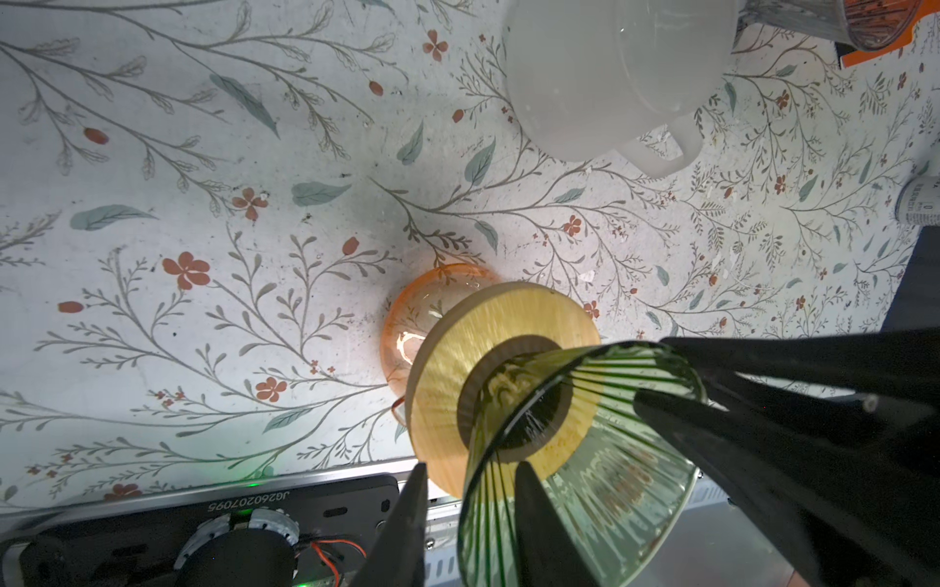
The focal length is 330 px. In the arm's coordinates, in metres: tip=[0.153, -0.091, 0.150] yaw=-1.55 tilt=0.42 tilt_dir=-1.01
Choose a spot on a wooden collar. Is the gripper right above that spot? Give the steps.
Wooden collar: pixel (442, 366)
Spot straight below the gripper: (467, 484)
Offset right in the picture: about 0.006 m (as if seen from straight overhead; perspective puts the point's pixel left of the landing spot)
Offset up in the picture: about 0.013 m
Picture right, in the arm's axes = (cos(yaw), sin(yaw)) = (cos(-1.55), sin(-1.55)) = (0.021, -1.000)
Picture up, in the arm's axes = (-sin(yaw), cos(yaw)) = (1.000, 0.021)
Move = offset right * picture right + offset up * picture up = 0.006 * (0.021, -1.000) + 0.013 * (1.000, 0.021) = (0.013, -0.006) m
Target = tip + move = (0.153, -0.091) + (0.013, -0.006) = (0.166, -0.097) m
Distance to move = sqrt(0.013^2 + (-0.006)^2) = 0.014 m
Lined up (within 0.02 m)? 0.014 < 0.02, so yes
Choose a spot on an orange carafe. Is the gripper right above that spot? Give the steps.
Orange carafe: pixel (411, 316)
Spot straight below the gripper: (467, 484)
Offset right in the picture: about 0.013 m (as if seen from straight overhead; perspective puts the point's pixel left of the landing spot)
Offset up in the picture: about 0.006 m
Picture right, in the arm's axes = (cos(yaw), sin(yaw)) = (cos(-1.55), sin(-1.55)) = (0.021, -1.000)
Picture up, in the arm's axes = (-sin(yaw), cos(yaw)) = (1.000, 0.021)
Move = offset right * picture right + offset up * picture up = 0.013 * (0.021, -1.000) + 0.006 * (1.000, 0.021) = (0.006, -0.013) m
Target = tip + move = (0.153, -0.091) + (0.006, -0.013) = (0.159, -0.104) m
Distance to move = sqrt(0.006^2 + (-0.013)^2) = 0.014 m
Lined up (within 0.02 m)? 0.014 < 0.02, so yes
